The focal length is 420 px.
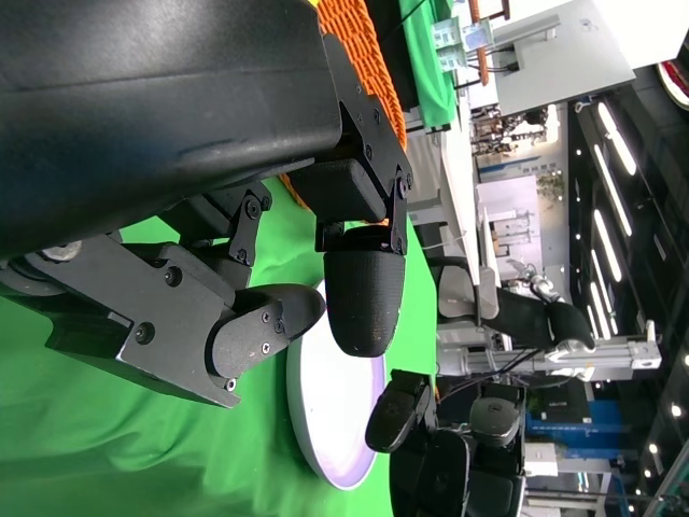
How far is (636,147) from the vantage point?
4442 mm

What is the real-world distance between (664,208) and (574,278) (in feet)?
3.835

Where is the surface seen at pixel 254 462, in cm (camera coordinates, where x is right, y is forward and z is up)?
(-6.7, 28.8, -13.9)

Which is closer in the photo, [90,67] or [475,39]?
[90,67]

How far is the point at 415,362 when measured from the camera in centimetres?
70.1

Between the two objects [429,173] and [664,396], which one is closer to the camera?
[429,173]

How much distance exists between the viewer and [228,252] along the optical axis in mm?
132

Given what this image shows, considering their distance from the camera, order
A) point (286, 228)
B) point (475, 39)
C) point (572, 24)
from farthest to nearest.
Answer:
point (572, 24), point (475, 39), point (286, 228)

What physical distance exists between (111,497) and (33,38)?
0.709 ft

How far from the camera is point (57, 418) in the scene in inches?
6.99

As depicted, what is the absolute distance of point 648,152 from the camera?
4272 millimetres

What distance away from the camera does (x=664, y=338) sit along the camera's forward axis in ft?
14.029

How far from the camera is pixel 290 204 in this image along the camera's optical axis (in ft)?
1.253

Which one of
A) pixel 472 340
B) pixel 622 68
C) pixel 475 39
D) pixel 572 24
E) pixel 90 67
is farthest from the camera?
pixel 472 340

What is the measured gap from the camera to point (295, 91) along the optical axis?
80mm

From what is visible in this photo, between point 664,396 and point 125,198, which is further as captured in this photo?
point 664,396

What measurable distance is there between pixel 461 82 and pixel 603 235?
14.339ft

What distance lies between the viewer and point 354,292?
0.127 m

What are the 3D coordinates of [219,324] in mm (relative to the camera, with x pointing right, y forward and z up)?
(-30, 96, -15)

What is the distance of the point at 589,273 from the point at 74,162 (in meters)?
5.467

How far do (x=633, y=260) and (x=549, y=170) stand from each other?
4.283ft

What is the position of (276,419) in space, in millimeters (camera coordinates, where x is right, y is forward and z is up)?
(-57, 319, -121)

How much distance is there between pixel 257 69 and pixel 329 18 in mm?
375
